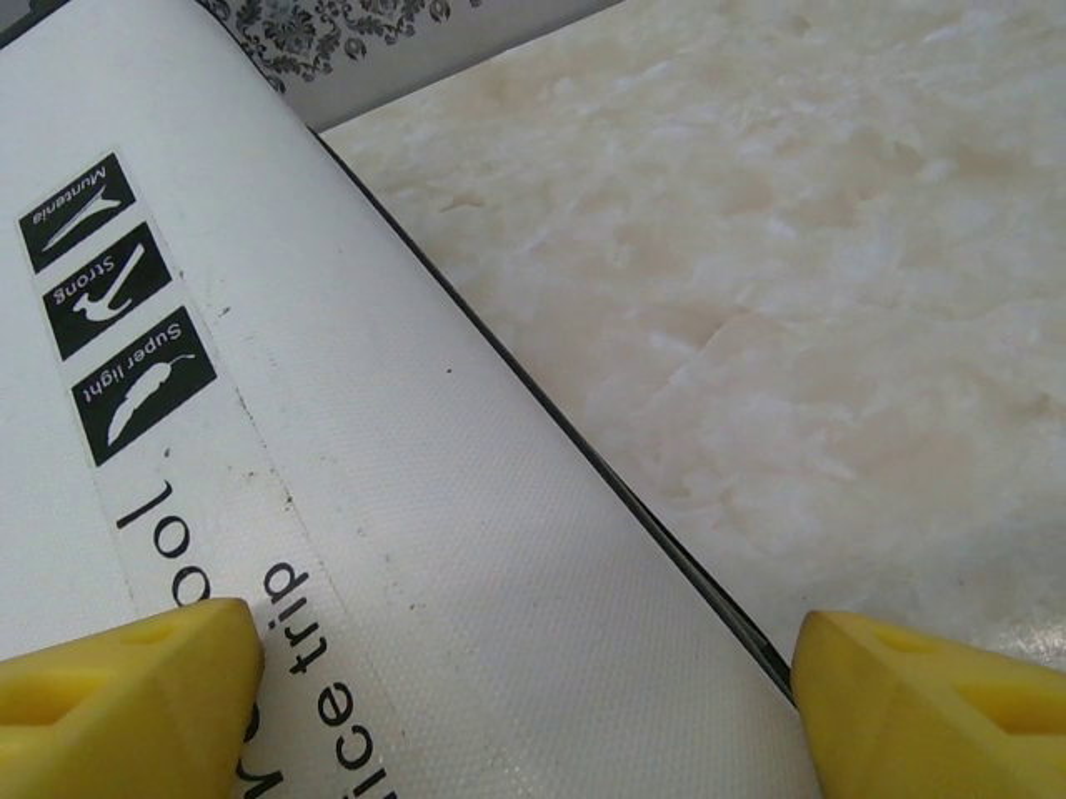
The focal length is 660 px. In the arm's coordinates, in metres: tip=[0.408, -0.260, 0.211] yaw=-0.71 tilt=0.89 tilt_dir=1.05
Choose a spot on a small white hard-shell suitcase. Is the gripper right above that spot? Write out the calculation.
Small white hard-shell suitcase: pixel (433, 566)
Going straight down, the gripper lands at: (527, 644)
Gap right in the picture ≈ -0.013 m
Gap up in the picture ≈ 0.011 m
Picture right, in the arm's axes = (cos(yaw), sin(yaw)) = (cos(-0.71), sin(-0.71)) = (0.758, -0.652)
Picture up, in the arm's axes = (-sin(yaw), cos(yaw)) = (0.652, 0.758)
Move = gap right × picture right + gap up × picture up = -0.013 × (0.758, -0.652) + 0.011 × (0.652, 0.758) = (-0.003, 0.017) m
Goal = tip + move = (0.408, -0.260) + (-0.003, 0.017) = (0.405, -0.243) m
Length of the move = √((-0.003)² + 0.017²) = 0.017 m
Lined up (within 0.02 m)? 0.017 < 0.02, so yes
